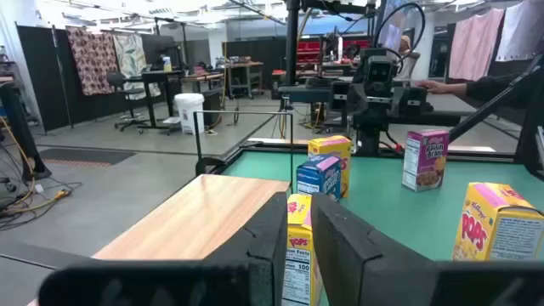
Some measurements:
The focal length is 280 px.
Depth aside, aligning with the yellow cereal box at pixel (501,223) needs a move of 22 centimetres to the right and 10 centimetres down.
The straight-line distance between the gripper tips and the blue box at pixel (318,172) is 28 centimetres.
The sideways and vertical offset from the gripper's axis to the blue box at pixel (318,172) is 5 centimetres to the right and 10 centimetres down.
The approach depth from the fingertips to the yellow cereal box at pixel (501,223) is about 14 centimetres.
